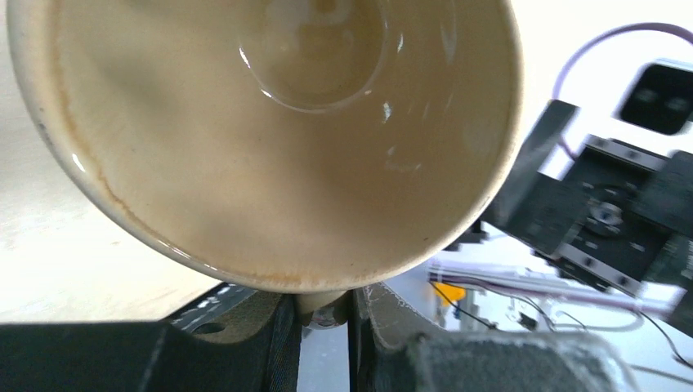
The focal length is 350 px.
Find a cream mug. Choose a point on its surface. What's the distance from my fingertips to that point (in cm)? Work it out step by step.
Where the fingertips would meet: pixel (333, 258), depth ≈ 14.8 cm
Cream mug: pixel (282, 132), depth ≈ 11.9 cm
Forward = object depth - fingertip depth = 11.9 - 14.8 = -2.9 cm
Right of the fingertips ≈ -1.6 cm
Down from the fingertips ≈ -4.8 cm
Straight-line distance = √(forward² + right² + down²) = √((-2.9)² + (-1.6)² + (-4.8)²) = 5.8 cm
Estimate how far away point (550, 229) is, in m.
0.230
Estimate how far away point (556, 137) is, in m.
0.224
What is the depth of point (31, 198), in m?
0.169
